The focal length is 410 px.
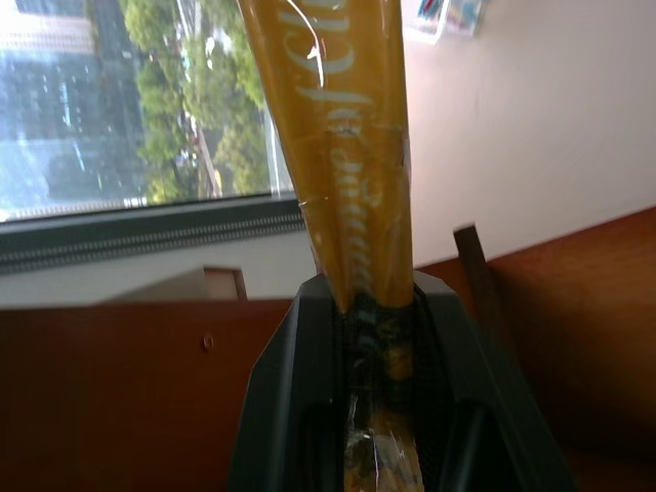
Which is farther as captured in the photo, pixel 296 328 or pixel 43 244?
pixel 43 244

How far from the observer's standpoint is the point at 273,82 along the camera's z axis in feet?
0.221

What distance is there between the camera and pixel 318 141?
6.9 centimetres

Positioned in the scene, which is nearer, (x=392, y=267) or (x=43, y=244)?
(x=392, y=267)

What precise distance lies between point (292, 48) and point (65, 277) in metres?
0.646

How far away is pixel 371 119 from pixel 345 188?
1.2 cm

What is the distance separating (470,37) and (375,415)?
0.380m

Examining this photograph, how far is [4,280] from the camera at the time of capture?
56.5 centimetres

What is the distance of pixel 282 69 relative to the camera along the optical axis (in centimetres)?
6.7

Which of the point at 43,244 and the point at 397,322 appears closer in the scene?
the point at 397,322

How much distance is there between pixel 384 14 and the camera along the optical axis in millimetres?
65

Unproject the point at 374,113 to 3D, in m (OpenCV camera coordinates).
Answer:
(0.008, -0.022, 0.067)

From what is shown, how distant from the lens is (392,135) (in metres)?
0.066

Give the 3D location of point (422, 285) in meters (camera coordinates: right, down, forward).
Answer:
(0.018, 0.007, 0.078)

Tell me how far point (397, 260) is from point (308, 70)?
3.6cm

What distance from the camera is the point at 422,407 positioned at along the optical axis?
0.070 metres

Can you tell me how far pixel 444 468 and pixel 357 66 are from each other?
67mm

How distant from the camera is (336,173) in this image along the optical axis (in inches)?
2.69

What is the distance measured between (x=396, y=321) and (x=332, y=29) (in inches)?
2.00

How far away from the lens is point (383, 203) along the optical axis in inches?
2.65

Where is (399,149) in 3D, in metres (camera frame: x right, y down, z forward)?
(0.012, -0.016, 0.067)
